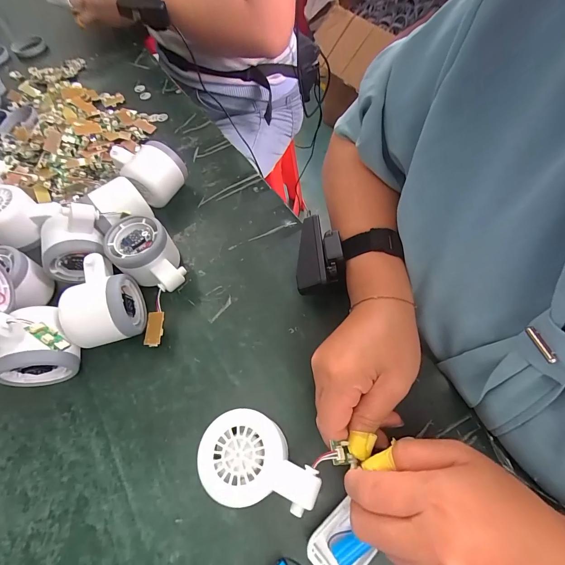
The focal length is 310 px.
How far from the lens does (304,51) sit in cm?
75.5

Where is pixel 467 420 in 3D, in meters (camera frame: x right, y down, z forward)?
(0.152, 0.114, 0.259)

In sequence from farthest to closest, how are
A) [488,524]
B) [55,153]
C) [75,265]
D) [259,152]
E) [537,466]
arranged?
[259,152]
[55,153]
[75,265]
[537,466]
[488,524]

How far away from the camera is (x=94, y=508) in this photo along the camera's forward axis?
0.244 meters

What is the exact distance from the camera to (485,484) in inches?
6.80

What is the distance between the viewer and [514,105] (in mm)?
186

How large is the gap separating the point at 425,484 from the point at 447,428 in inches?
3.89

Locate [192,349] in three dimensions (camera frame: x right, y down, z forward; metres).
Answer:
(-0.087, 0.064, 0.302)

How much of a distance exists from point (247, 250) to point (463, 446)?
258 mm

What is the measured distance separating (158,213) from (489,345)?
1.187 feet

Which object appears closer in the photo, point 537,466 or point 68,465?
point 537,466

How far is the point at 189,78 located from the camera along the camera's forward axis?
65.2cm

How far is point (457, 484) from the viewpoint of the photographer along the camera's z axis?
0.172 m

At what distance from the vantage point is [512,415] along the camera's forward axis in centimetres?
22.2

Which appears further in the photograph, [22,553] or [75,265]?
[75,265]

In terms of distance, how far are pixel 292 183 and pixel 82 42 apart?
81.1 centimetres

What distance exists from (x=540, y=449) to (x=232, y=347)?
24.4 centimetres

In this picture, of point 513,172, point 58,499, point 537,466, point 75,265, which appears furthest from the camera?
point 75,265

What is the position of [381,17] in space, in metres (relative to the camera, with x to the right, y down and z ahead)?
(0.402, -1.071, 1.268)

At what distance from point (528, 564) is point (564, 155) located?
216 mm

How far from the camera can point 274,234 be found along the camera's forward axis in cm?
36.1

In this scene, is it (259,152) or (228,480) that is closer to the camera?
(228,480)

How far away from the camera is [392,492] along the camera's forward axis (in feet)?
0.581
